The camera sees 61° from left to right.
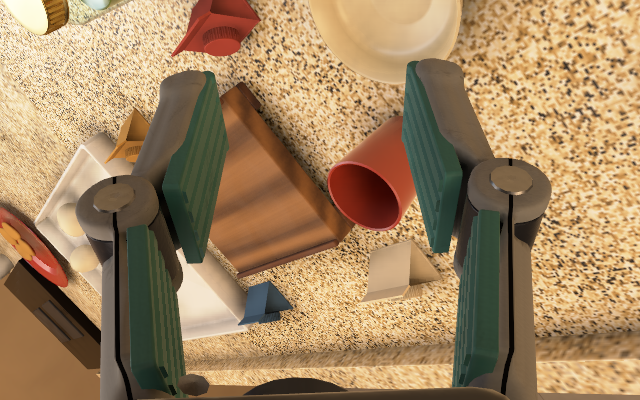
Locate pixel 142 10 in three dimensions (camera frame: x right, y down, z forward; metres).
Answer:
(-0.176, -0.188, 0.539)

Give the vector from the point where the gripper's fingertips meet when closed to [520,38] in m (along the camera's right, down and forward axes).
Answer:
(0.127, -0.085, 0.204)

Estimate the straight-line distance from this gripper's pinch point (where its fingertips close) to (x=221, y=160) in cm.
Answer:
2.5

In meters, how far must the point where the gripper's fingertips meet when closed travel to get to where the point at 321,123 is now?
0.36

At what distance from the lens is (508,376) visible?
0.260 feet

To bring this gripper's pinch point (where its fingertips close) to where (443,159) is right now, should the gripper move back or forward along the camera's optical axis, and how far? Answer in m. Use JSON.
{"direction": "back", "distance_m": 0.028}

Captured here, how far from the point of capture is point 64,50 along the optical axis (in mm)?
676

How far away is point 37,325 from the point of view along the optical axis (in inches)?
100.13

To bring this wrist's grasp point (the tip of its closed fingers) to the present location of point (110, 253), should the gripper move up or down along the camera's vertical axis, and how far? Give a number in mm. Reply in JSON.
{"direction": "down", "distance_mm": 26}

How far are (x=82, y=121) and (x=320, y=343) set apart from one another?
0.46 meters

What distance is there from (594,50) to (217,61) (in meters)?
0.33

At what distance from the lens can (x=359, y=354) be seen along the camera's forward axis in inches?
27.53

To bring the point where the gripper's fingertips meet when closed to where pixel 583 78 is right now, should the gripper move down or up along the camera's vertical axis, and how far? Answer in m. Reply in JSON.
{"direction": "up", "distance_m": 0.058}

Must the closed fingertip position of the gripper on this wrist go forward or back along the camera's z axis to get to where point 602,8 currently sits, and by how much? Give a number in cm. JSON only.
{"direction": "forward", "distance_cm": 16.7}

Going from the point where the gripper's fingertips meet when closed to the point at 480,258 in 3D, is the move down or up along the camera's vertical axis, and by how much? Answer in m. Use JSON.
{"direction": "down", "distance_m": 0.026}

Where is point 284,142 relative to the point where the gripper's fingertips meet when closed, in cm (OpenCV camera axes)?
(-3.4, -4.1, 40.2)

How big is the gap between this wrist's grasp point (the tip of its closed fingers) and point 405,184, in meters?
0.26

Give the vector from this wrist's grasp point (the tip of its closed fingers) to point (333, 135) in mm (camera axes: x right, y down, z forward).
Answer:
(14, -42, 355)

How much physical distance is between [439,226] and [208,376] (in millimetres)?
1048

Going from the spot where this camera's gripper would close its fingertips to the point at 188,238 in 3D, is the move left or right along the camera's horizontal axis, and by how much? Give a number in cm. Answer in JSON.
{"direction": "left", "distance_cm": 2.6}
